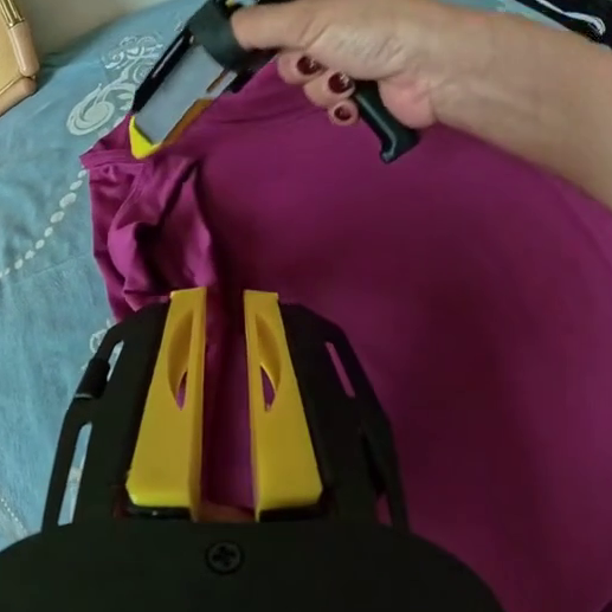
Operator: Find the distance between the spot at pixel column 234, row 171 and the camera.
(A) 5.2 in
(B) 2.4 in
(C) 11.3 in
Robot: (C) 11.3 in
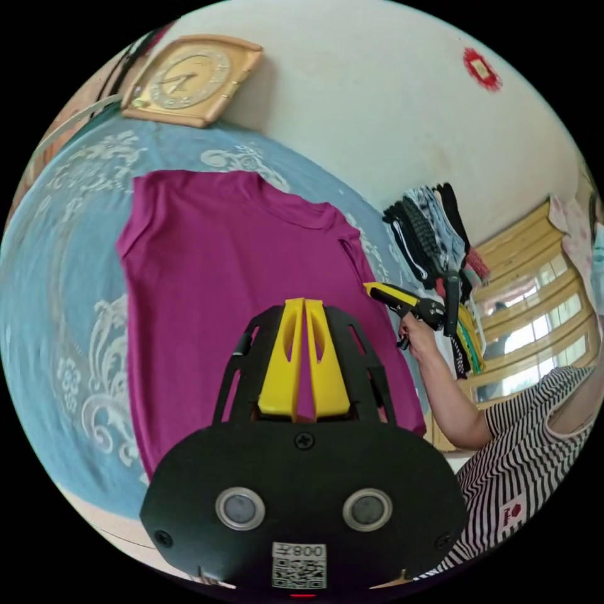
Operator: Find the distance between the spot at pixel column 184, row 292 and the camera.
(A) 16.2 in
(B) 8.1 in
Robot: (B) 8.1 in
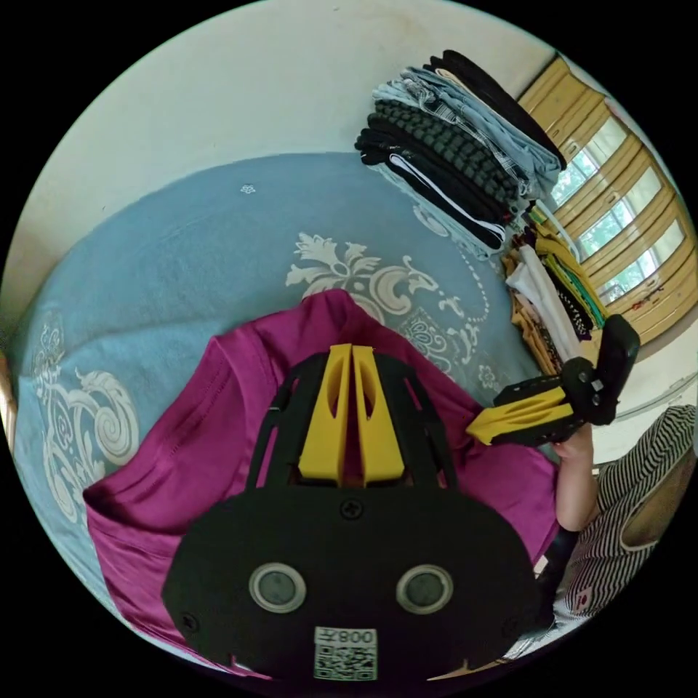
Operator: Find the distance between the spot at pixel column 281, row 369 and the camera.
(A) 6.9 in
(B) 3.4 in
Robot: (A) 6.9 in
